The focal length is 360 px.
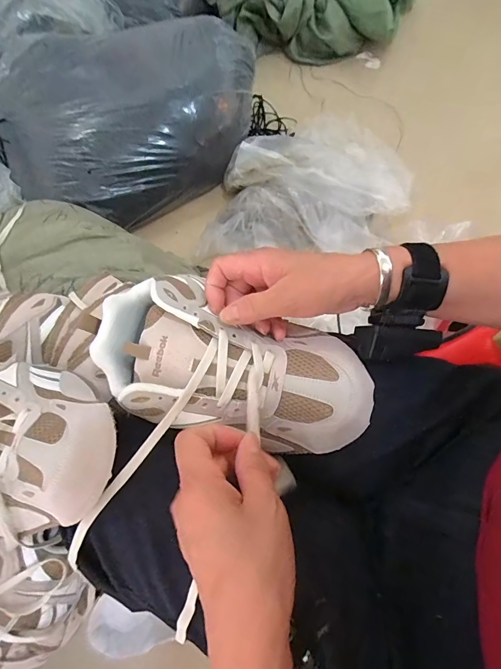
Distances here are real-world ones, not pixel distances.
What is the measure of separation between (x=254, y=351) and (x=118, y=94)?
705 mm

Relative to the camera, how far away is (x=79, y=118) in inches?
28.51

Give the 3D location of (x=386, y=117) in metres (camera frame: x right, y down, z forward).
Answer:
(0.380, -0.606, 1.021)

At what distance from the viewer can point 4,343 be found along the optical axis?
40.2 centimetres

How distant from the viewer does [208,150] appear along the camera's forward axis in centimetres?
76.5

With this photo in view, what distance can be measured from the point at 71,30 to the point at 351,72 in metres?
0.708

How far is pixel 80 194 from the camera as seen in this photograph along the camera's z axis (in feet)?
2.370

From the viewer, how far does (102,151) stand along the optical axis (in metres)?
0.715

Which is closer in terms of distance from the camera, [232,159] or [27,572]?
[27,572]

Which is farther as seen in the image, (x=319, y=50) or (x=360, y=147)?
(x=319, y=50)

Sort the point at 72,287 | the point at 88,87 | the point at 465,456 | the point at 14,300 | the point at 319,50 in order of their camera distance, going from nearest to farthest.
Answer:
the point at 465,456
the point at 14,300
the point at 72,287
the point at 88,87
the point at 319,50

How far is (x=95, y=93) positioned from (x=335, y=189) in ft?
1.734

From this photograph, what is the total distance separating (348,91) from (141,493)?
1.139 meters

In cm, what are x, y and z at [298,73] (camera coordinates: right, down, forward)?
(13.1, -71.4, 99.7)

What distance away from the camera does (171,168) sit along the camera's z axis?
2.489 feet

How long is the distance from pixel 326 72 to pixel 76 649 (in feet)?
4.495

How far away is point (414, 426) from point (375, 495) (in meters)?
0.069

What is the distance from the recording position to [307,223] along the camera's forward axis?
786 millimetres

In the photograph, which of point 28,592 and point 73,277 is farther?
point 73,277

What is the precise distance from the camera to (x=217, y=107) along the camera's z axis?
0.740 meters

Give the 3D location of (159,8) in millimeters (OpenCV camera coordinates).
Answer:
(-215, -771, 857)

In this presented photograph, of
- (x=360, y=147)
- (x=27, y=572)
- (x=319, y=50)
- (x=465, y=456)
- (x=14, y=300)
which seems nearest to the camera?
(x=465, y=456)

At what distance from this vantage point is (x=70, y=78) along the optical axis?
29.19 inches
